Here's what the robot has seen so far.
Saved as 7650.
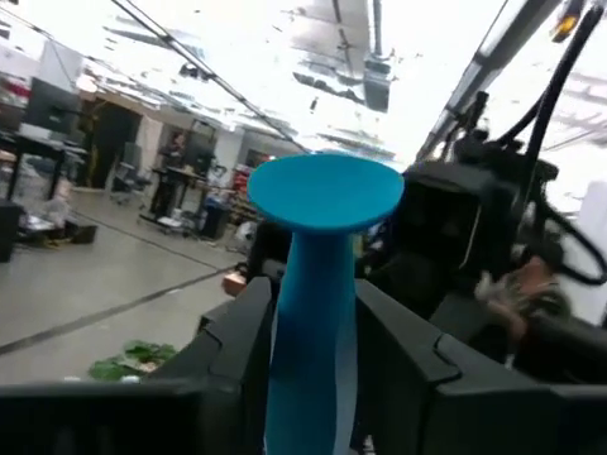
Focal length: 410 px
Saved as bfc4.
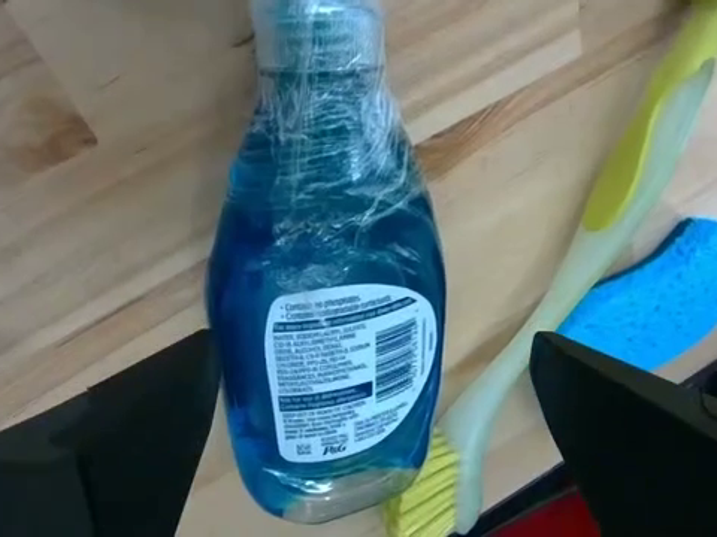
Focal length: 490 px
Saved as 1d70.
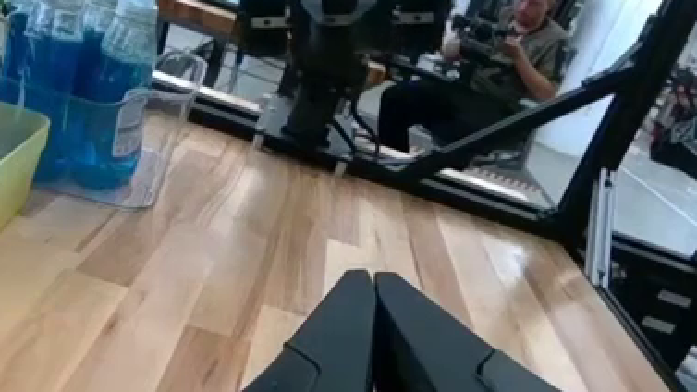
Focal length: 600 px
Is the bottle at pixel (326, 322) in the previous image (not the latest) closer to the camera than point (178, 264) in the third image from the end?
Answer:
Yes.
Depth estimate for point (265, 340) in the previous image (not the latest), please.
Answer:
0.13 metres.
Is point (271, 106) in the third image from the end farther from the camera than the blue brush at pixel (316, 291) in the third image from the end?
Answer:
Yes.
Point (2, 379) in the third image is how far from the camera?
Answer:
0.26 metres.
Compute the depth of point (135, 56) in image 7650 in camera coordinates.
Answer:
5.30 metres.
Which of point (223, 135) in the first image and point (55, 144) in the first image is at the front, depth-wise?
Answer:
Point (55, 144) in the first image.
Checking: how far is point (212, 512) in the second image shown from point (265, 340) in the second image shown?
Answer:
0.12 metres.
